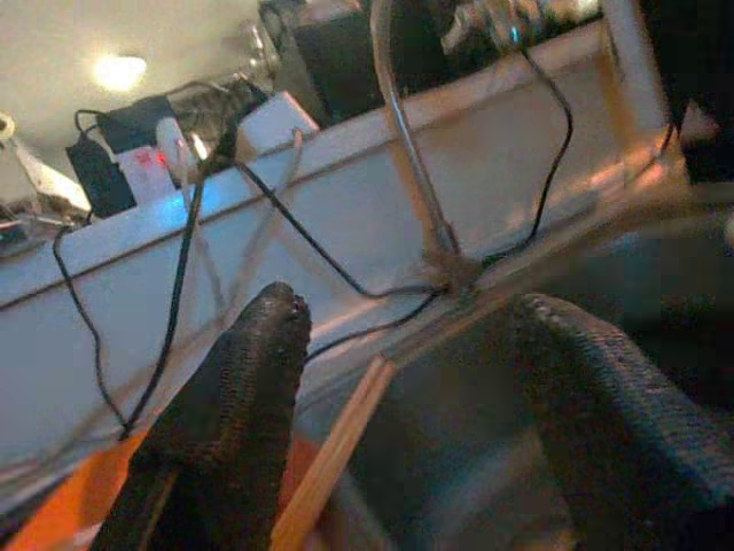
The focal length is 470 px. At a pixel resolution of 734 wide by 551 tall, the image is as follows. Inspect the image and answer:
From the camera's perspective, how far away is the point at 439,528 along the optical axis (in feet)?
1.414

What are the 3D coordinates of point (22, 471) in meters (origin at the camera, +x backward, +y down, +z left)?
(-0.421, 0.176, 0.323)

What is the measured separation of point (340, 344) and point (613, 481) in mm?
470

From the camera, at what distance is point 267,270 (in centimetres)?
50.4

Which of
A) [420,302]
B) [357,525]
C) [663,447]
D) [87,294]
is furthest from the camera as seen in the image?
[420,302]

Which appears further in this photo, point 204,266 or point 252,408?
point 204,266

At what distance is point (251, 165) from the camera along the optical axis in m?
0.465

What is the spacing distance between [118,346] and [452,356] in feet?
1.097

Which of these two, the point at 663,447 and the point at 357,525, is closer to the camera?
the point at 663,447

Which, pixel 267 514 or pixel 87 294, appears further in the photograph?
pixel 87 294

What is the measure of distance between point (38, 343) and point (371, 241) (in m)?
0.347

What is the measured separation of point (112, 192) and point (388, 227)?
305 mm

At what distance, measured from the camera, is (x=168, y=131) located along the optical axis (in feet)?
1.500

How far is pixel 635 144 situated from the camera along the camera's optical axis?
0.674 m

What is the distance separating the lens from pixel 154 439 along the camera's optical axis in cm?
6.2

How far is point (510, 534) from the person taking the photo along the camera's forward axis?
418 mm

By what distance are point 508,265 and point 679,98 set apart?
0.269 meters

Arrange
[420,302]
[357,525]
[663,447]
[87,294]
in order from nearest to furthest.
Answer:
[663,447]
[357,525]
[87,294]
[420,302]

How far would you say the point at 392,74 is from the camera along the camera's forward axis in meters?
0.477

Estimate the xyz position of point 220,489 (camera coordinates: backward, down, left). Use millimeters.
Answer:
(-61, 28, 20)

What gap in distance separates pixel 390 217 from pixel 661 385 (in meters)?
0.487

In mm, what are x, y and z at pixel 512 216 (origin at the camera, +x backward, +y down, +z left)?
(-615, -86, -188)

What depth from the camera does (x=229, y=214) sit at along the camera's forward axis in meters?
0.483
